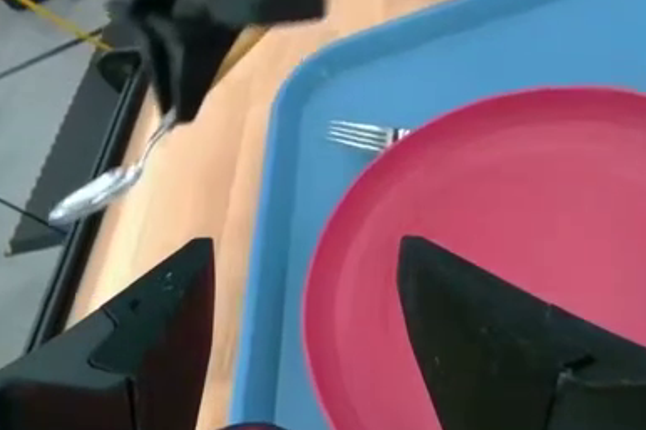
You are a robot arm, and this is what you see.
Compared with the fingertips, the fork at x=369, y=138 sits off to the side by 6.8 cm to the right.
In the left-right direction, the spoon at x=116, y=181 is displaced from the claw by 10.6 cm to the left.
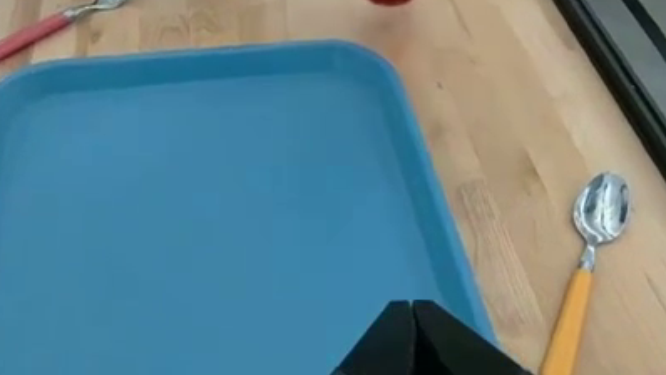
Compared with the fingertips, the spoon at x=599, y=210 sits off to the side by 17.7 cm to the right.
